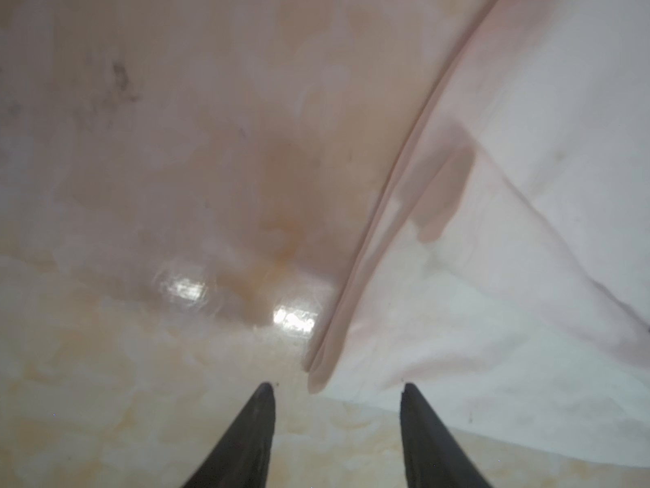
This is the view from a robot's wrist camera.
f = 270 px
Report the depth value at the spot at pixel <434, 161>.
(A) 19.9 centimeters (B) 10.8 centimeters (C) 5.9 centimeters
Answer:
B
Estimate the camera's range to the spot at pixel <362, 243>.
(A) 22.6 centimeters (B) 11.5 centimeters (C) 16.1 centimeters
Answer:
B
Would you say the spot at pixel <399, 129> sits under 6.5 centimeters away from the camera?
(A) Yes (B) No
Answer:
B
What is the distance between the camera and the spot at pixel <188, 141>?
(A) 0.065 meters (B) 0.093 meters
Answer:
B
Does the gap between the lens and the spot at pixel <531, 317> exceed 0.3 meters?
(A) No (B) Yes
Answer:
A
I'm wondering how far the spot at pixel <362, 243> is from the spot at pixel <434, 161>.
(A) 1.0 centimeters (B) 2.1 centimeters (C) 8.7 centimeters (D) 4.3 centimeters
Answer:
D
